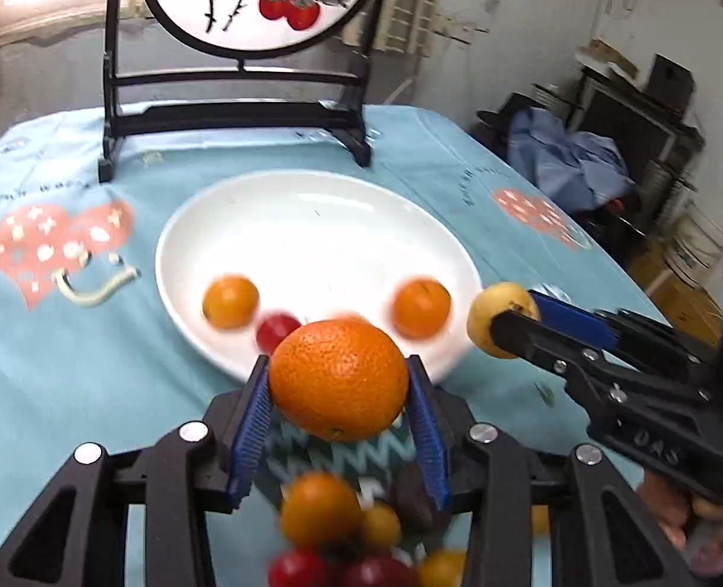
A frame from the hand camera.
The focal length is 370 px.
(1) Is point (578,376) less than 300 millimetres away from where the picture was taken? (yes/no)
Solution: yes
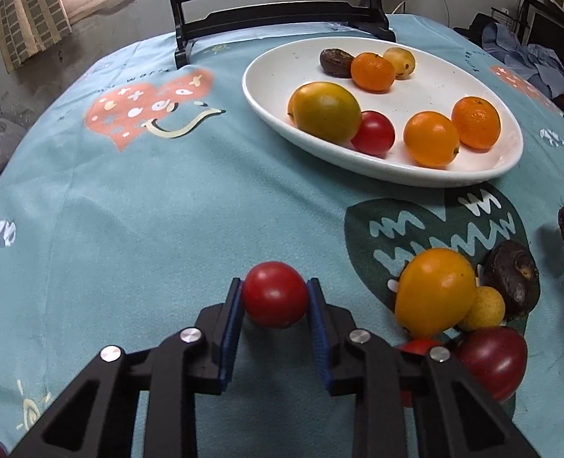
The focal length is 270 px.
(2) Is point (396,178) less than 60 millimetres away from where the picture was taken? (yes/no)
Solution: no
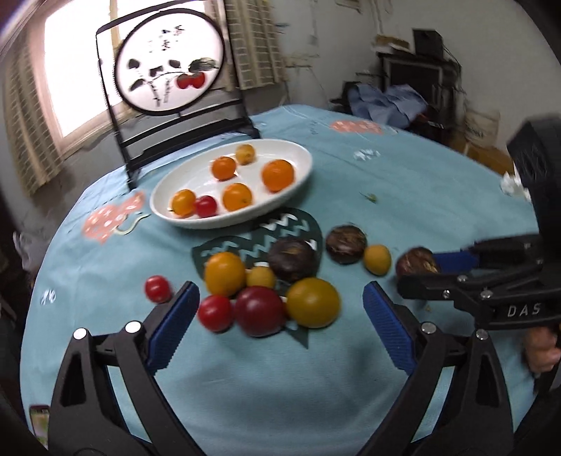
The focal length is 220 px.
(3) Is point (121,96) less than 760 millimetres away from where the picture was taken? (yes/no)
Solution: yes
